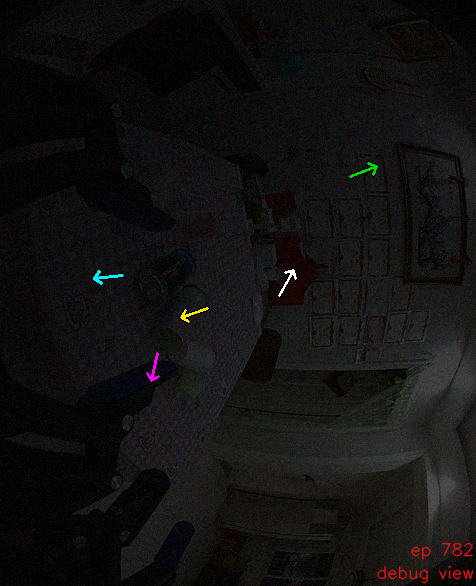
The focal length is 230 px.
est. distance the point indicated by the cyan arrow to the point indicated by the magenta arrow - 10 inches
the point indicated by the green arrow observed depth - 41 inches
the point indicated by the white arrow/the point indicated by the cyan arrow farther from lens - The point indicated by the white arrow
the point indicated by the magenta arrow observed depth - 4 inches
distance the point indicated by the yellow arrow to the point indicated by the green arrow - 58 inches
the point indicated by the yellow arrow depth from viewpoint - 16 inches
